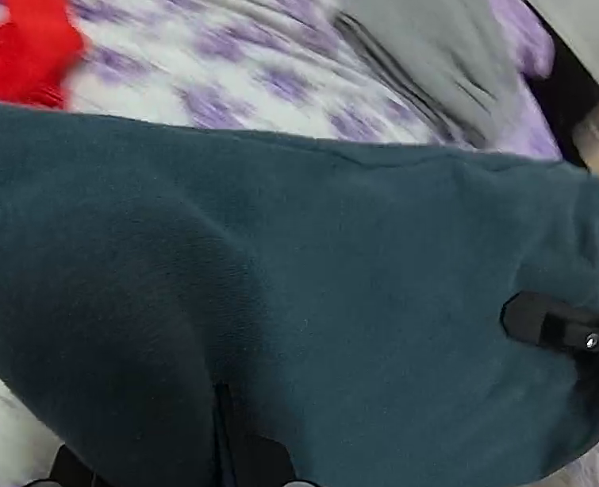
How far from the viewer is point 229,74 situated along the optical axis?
1.363 feet

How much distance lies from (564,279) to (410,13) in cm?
44.6

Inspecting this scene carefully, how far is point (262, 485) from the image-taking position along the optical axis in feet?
0.26

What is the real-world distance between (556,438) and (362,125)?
37.0 centimetres

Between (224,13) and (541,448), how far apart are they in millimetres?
442

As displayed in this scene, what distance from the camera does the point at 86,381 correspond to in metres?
0.08

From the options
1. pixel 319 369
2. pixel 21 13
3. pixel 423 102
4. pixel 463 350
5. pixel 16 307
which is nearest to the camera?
pixel 16 307

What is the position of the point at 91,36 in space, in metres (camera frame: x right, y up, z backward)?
(-0.164, 0.179, -0.359)

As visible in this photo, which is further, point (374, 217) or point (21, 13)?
point (21, 13)

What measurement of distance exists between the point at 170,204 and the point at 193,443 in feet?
0.17

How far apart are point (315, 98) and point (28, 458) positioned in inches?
15.54

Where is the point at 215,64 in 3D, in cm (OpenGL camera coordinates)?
(-6.8, 15.9, -41.1)

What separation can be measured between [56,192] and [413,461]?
0.13m

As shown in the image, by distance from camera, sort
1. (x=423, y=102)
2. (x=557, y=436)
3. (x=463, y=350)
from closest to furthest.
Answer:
(x=463, y=350) < (x=557, y=436) < (x=423, y=102)

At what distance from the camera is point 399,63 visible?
1.744 ft

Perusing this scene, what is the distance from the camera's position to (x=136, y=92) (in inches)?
13.69

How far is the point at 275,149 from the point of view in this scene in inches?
5.33

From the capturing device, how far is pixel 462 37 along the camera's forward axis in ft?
1.83

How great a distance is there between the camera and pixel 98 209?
0.09 m

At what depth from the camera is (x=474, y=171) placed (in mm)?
175

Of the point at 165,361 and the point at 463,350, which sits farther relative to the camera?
the point at 463,350

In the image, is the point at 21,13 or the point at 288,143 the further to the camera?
the point at 21,13

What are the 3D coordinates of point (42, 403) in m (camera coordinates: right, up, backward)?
(-0.049, -0.031, -0.081)
